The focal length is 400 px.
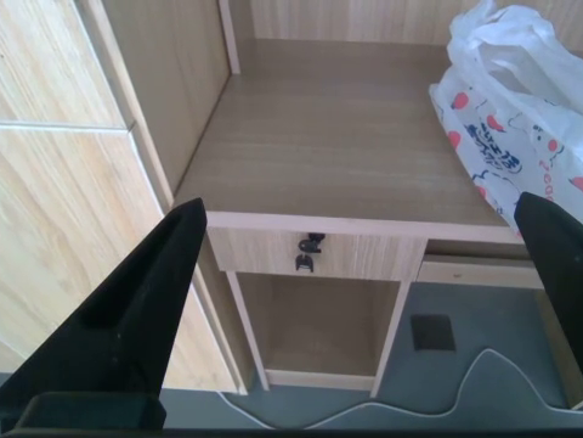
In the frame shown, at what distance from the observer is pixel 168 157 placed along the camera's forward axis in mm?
502

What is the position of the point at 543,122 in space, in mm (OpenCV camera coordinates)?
(253, -97, 384)

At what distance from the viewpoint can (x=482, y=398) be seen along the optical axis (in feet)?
3.322

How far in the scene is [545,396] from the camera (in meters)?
1.005

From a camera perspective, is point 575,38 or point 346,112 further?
point 575,38

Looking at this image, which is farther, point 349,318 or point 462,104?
point 349,318

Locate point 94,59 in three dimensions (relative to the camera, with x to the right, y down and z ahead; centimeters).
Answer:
(-17.2, -14.0, 37.1)

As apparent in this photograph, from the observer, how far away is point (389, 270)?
583 mm

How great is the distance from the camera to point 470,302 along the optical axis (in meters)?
1.171

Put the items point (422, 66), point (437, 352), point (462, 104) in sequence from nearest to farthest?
point (462, 104)
point (422, 66)
point (437, 352)

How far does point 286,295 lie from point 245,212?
633 mm

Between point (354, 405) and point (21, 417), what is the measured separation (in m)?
1.077

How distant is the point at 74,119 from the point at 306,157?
0.917 ft

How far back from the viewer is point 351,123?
618 mm

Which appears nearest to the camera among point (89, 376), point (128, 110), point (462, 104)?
point (89, 376)

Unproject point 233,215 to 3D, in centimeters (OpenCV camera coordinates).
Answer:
(-6.8, -0.3, 50.3)

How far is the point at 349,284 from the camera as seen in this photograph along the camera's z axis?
1107mm

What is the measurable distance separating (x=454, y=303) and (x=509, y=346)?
184 millimetres

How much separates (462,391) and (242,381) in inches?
22.73

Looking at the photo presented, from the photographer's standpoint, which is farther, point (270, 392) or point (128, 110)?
point (270, 392)

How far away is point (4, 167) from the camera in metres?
0.485

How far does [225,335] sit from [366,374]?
1.248 ft

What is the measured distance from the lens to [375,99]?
0.660 m
